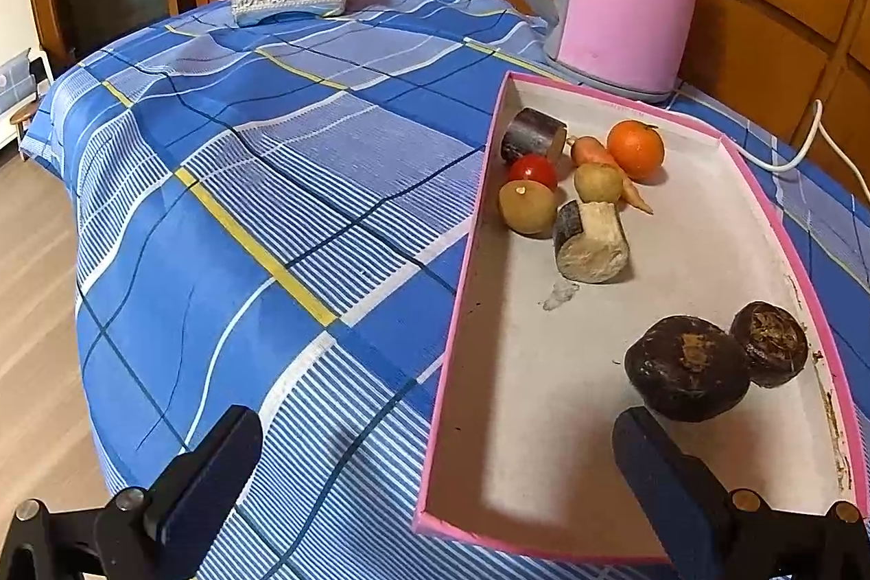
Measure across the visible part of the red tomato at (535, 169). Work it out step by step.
Real size ≈ 2.4 cm
Edges: (511, 165), (556, 174)
Size in pixels = √((556 − 511)² + (174 − 165)²) = 46 px
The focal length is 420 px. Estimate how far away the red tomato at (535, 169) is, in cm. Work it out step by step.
Distance from the camera = focal length × real size / size in pixels = 420 × 2.4 / 46 = 21.9 cm
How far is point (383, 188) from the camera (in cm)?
22.4
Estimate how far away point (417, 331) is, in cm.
16.4
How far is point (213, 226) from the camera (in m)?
0.19
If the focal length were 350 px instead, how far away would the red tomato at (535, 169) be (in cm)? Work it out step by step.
Distance from the camera = focal length × real size / size in pixels = 350 × 2.4 / 46 = 18.3 cm
